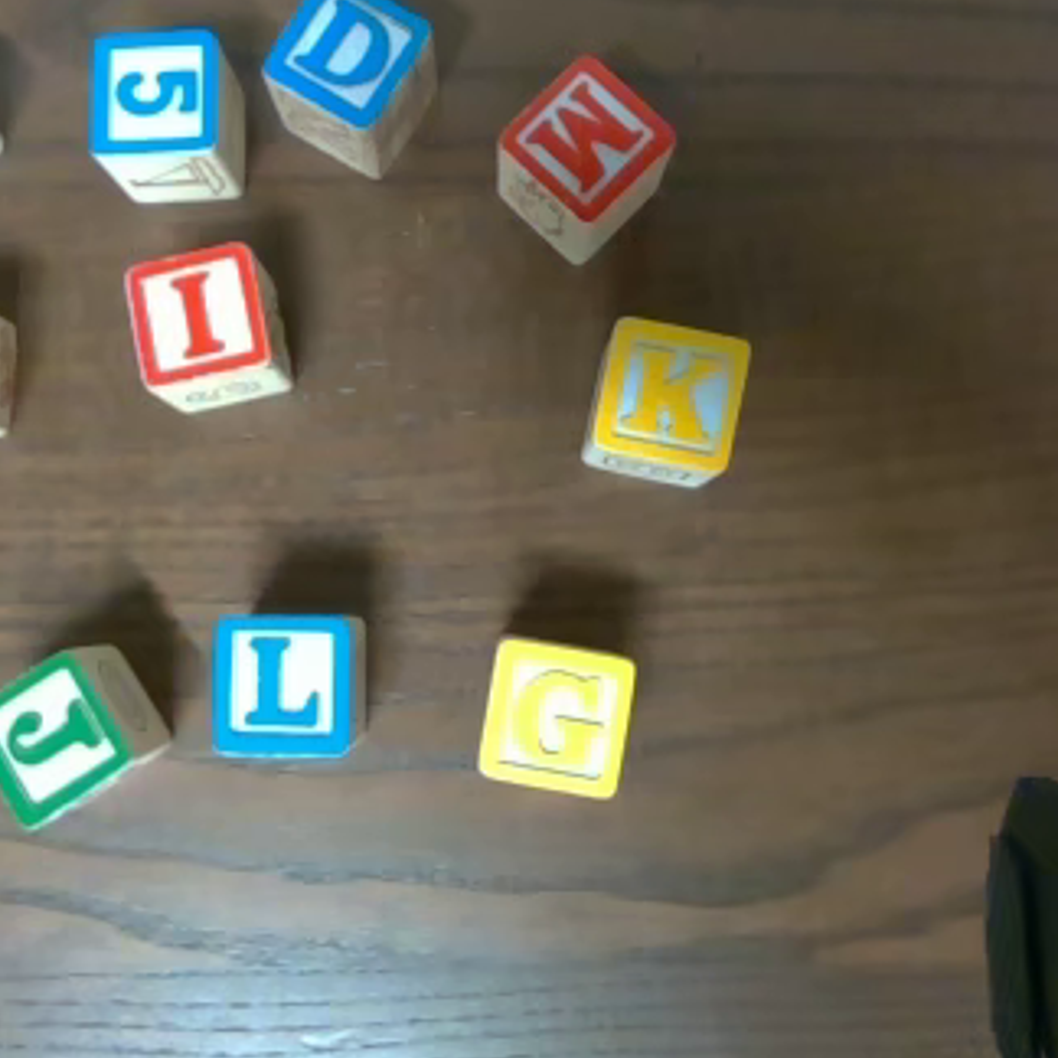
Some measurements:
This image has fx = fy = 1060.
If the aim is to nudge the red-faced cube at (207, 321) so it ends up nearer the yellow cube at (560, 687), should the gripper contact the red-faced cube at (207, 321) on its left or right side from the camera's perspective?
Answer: left
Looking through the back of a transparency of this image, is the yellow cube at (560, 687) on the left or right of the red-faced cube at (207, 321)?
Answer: left
